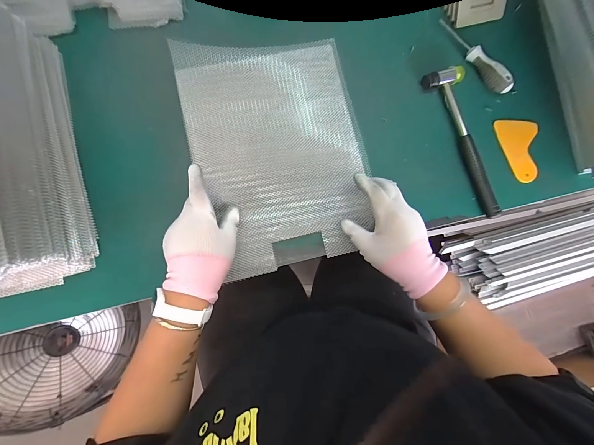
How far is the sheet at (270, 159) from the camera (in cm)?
42.7
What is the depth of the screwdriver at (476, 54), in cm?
47.2
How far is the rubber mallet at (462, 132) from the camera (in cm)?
45.6
